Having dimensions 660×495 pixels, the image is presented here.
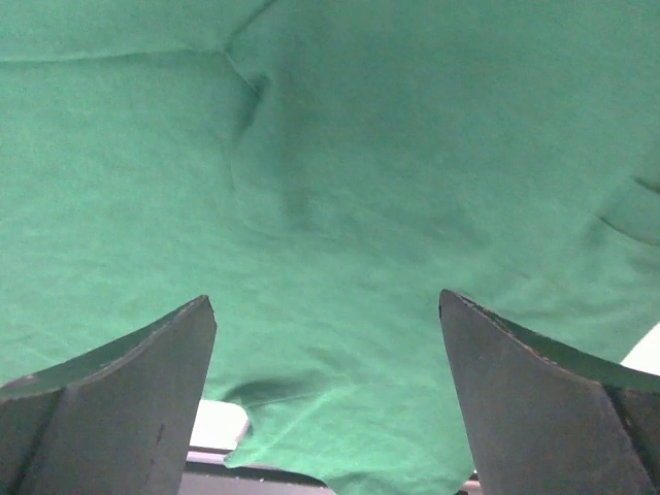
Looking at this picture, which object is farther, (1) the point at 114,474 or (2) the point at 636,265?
(2) the point at 636,265

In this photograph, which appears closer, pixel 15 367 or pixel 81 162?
pixel 81 162

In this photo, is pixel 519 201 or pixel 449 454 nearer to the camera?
pixel 519 201

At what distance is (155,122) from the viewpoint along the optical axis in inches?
8.05

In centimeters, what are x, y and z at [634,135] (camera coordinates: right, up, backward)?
(14.5, 5.6, -18.7)

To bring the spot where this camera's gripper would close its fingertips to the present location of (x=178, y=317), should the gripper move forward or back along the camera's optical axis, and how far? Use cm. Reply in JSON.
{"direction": "back", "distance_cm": 3.2}

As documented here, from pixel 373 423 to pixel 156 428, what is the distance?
23.4cm

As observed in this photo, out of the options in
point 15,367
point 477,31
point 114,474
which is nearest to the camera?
point 114,474

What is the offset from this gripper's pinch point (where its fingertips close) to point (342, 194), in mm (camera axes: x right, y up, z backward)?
(8, 49, -65)

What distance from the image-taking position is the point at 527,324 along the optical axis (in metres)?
0.244

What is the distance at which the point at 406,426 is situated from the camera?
30.0 centimetres

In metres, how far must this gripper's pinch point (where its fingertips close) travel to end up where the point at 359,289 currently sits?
0.095

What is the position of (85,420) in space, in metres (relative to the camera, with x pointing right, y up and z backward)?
(-0.043, -0.030, -0.070)

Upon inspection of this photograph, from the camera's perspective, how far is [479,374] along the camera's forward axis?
110mm

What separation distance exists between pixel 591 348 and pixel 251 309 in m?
0.217

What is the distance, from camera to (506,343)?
3.65 inches

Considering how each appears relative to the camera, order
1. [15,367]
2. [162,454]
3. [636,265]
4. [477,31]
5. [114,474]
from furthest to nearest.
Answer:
[15,367]
[636,265]
[477,31]
[162,454]
[114,474]

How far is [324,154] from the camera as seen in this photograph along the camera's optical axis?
0.672 ft

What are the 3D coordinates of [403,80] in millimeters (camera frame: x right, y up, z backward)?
(34, 81, -185)

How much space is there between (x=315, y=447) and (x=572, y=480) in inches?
11.09

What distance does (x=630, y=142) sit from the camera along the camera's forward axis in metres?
0.189

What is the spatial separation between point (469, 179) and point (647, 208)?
0.094 meters

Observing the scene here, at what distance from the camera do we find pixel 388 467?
328 millimetres

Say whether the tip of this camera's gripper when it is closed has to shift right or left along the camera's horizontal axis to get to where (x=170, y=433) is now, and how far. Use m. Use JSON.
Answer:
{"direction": "left", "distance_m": 0.041}

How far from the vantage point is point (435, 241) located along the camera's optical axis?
0.223 metres

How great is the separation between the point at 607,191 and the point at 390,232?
11.2 cm

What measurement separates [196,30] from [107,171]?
93 millimetres
